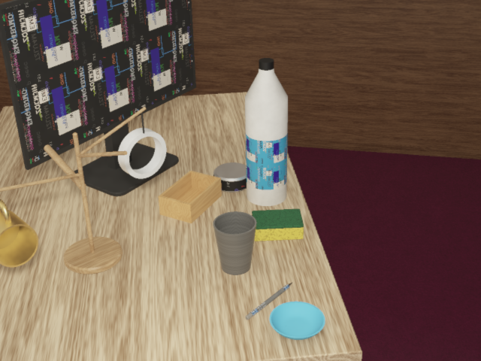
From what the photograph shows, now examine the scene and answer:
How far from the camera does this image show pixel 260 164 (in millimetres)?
1438

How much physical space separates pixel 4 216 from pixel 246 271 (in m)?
0.436

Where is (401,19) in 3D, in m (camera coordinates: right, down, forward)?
(0.787, -0.787, 3.376)

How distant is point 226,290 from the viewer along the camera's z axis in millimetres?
1234

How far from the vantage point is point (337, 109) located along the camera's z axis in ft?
12.041

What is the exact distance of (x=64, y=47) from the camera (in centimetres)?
138.5

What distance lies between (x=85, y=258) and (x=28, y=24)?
453 mm

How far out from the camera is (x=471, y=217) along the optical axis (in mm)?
3150

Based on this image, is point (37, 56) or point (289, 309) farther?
point (37, 56)

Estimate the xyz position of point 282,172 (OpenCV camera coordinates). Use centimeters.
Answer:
(8.8, -1.7, 146.1)

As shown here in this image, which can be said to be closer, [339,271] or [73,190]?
[73,190]

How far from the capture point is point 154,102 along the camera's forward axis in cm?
165.6

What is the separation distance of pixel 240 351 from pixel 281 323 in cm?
9.1

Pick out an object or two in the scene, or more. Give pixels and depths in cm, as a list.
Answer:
- bowl (297, 320): 115.4 cm
- can (231, 177): 152.8 cm

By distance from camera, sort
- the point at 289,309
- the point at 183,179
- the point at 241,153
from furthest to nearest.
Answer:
the point at 241,153, the point at 183,179, the point at 289,309

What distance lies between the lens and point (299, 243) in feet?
4.460

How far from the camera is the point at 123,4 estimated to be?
1.486 metres

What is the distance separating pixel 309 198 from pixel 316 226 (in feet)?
0.808
